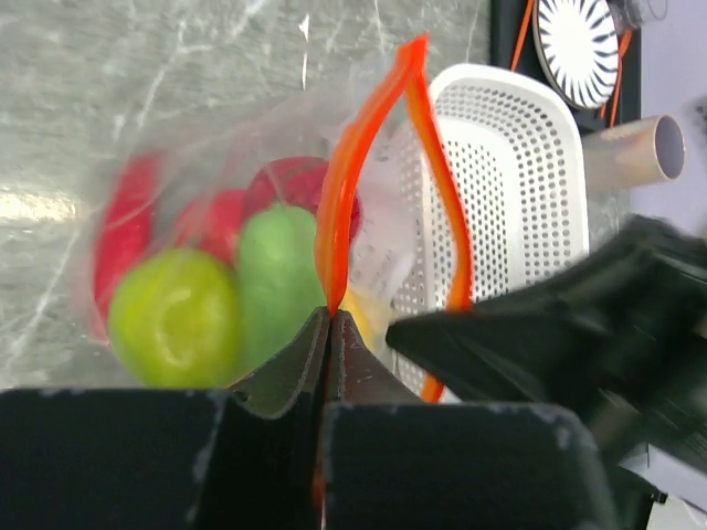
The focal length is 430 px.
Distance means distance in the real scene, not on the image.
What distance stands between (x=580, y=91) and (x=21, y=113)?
659mm

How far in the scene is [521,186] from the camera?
0.532 meters

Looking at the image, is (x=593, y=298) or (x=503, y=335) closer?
(x=593, y=298)

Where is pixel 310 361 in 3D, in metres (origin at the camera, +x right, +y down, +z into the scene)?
(-0.009, 0.021, 0.096)

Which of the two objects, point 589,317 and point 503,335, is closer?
point 589,317

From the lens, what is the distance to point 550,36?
0.584 metres

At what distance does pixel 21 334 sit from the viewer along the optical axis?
11.29 inches

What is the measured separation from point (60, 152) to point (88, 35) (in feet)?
0.294

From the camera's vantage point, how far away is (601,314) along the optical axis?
15.8 centimetres

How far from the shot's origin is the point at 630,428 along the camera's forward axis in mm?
151

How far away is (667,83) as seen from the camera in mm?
709

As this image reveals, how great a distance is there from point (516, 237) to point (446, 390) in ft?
1.249

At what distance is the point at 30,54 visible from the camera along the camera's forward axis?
29.2cm

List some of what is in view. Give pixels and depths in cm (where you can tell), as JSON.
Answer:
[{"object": "red ball", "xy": [289, 182]}, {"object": "green ball", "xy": [178, 315], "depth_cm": 22.9}, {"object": "green cucumber", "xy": [277, 282]}, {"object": "orange-red zipper", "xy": [345, 193]}, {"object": "red chilli", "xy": [125, 236]}]

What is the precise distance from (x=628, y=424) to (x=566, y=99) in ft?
1.877

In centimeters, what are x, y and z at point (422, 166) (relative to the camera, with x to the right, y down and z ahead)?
(5.9, -8.5, 36.0)

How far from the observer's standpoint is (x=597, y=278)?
6.30 inches
